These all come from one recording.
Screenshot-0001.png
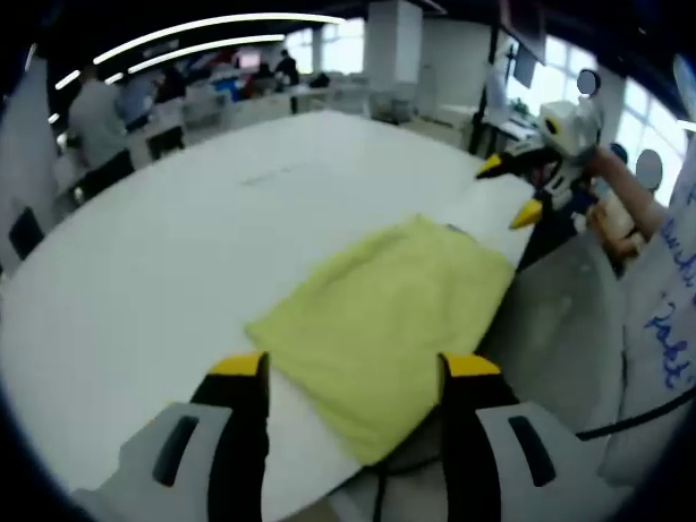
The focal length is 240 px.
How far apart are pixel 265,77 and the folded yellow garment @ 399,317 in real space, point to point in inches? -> approx. 192.1 inches
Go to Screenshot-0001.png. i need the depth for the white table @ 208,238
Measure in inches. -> approx. 15.3 inches
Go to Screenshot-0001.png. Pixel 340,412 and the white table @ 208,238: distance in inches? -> approx. 14.4 inches
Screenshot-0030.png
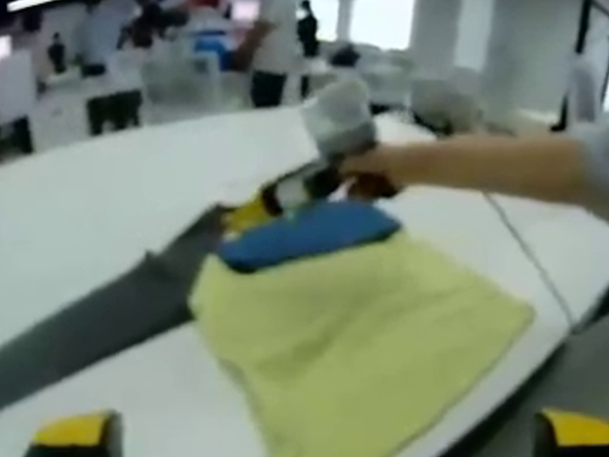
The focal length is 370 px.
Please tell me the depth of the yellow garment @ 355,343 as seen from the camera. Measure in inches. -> approx. 14.5 inches
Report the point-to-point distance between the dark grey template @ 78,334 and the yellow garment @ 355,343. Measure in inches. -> approx. 12.4 inches
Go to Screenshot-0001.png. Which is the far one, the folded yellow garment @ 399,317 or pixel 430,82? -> pixel 430,82
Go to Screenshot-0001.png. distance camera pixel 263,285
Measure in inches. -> approx. 12.6 inches
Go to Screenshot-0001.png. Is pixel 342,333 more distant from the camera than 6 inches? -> yes
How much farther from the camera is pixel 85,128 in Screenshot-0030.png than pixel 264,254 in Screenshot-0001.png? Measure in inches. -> 65.1 inches
